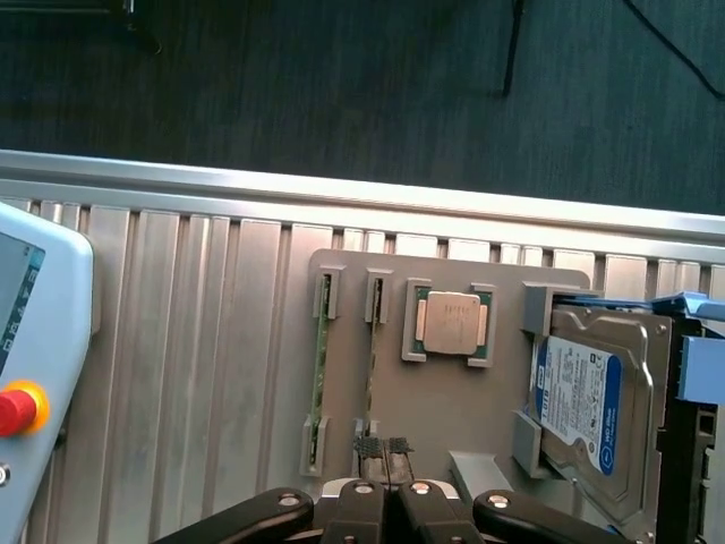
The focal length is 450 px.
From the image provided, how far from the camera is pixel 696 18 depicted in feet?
3.988

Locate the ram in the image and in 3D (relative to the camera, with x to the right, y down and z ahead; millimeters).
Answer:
(370,360), at (7, 60, 323)

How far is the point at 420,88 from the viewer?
1197 millimetres

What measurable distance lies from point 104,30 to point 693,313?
59.12 inches

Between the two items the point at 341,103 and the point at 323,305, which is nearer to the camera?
the point at 323,305

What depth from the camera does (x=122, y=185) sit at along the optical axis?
0.347 meters

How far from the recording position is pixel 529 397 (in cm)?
31.9

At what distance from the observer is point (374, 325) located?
1.005 feet

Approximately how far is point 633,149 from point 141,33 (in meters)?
1.328

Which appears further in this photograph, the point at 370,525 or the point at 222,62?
the point at 222,62

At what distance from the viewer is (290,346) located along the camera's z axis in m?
0.338

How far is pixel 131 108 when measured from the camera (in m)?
1.201

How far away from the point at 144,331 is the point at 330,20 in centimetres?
113.9

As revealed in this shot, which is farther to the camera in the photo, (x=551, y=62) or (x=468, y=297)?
(x=551, y=62)

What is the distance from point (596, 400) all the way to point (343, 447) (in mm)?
179

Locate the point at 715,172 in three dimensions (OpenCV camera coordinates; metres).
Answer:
(0.954, -0.282, 1.189)

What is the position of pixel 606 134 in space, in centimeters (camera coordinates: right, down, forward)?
(66.2, -38.6, 119.4)

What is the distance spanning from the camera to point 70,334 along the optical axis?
302 millimetres
